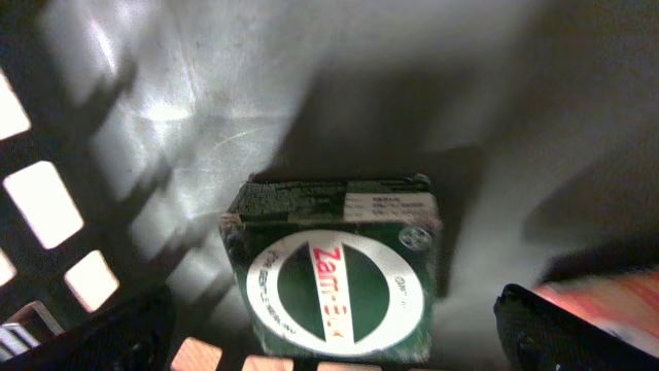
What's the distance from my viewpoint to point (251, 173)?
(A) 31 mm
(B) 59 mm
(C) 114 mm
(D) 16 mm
(C) 114 mm

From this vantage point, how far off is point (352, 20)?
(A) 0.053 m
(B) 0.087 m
(B) 0.087 m

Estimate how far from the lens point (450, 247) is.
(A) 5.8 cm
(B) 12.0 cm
(B) 12.0 cm

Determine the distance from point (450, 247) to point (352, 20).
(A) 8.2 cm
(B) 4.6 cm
(A) 8.2 cm

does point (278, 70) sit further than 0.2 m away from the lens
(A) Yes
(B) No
(B) No

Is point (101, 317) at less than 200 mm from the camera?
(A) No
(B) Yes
(B) Yes

